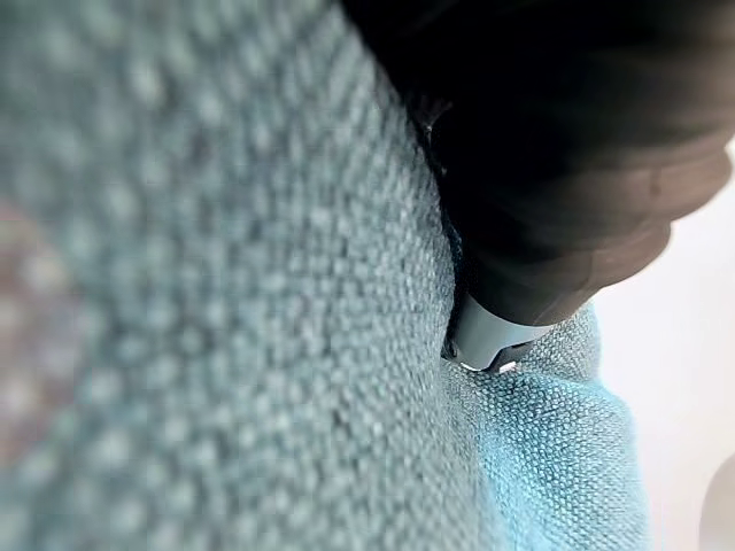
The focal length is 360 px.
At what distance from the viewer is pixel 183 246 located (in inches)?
1.57

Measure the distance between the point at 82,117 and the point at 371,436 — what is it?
2.27 inches

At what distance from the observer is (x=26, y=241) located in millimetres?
32

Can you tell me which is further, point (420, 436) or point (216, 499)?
point (420, 436)

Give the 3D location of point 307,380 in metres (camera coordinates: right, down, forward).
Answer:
(-0.010, 0.012, 0.053)

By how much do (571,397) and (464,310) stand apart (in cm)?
4.4

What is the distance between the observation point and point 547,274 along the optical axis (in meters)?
0.061

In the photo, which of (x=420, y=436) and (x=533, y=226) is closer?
(x=533, y=226)

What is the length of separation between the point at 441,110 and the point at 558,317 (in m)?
0.045

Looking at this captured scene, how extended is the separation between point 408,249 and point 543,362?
0.058 m

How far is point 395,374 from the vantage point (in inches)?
2.68

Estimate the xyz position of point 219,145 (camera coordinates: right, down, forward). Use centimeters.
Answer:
(-1.7, -1.7, 4.1)

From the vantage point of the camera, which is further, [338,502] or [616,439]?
[616,439]

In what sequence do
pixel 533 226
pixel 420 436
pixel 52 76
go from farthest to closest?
pixel 420 436 → pixel 533 226 → pixel 52 76

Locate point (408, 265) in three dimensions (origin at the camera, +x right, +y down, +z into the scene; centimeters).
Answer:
(0.6, -0.6, 6.6)

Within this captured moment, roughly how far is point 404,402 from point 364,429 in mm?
12

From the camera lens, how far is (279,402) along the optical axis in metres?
0.049

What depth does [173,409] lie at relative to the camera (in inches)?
1.57

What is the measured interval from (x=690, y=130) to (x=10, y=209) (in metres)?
0.070

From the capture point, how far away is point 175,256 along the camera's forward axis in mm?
39

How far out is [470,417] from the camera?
0.297ft

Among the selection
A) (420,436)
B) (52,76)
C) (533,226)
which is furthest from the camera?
(420,436)

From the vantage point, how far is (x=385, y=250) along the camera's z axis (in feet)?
0.203
